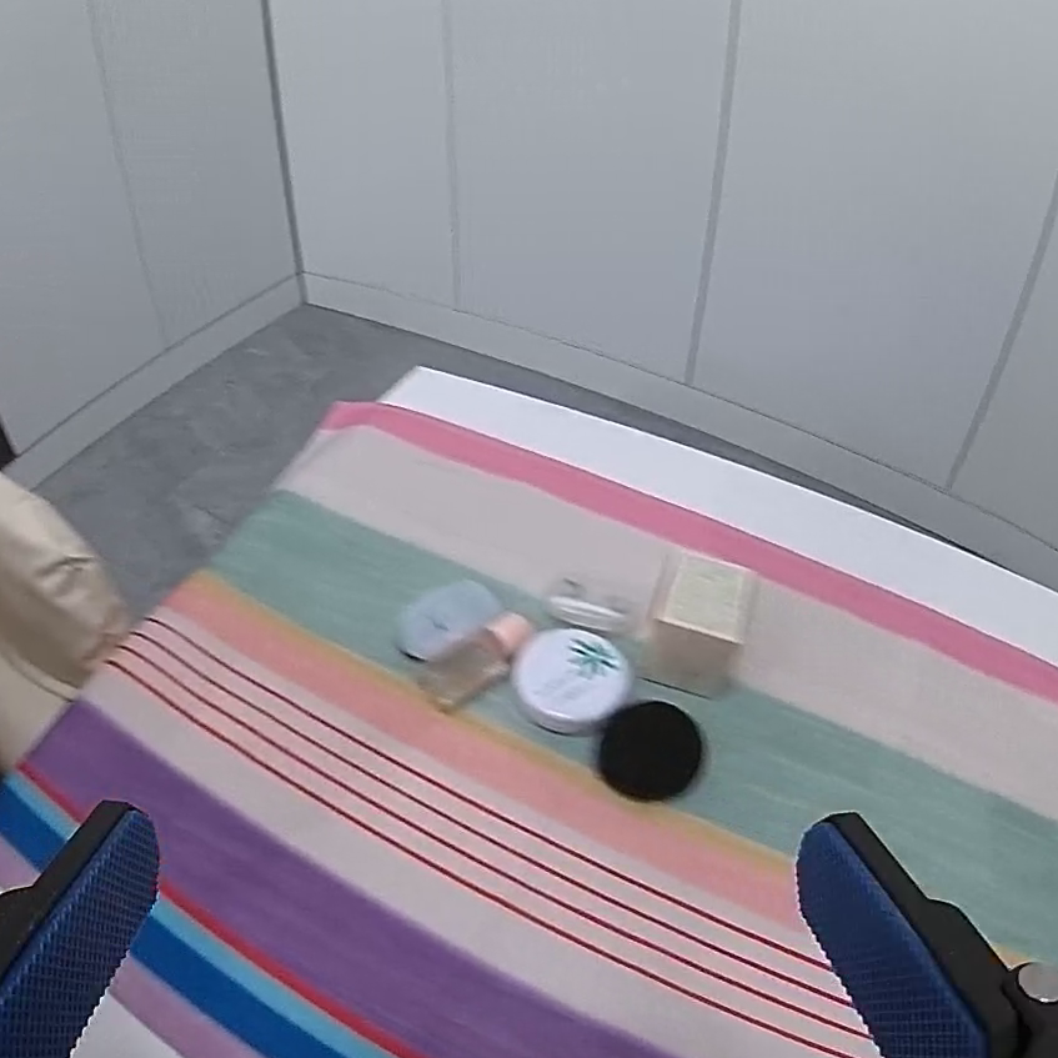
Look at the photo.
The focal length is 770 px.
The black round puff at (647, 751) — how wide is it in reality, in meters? Around 0.053 m
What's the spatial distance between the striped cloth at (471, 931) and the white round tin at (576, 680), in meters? Around 0.134 m
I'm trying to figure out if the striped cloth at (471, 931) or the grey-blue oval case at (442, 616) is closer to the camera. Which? The striped cloth
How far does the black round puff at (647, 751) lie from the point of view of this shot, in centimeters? Around 35.8 cm
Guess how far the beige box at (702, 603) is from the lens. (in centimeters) Around 36.2 cm
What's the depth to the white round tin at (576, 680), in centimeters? Around 37.7 cm
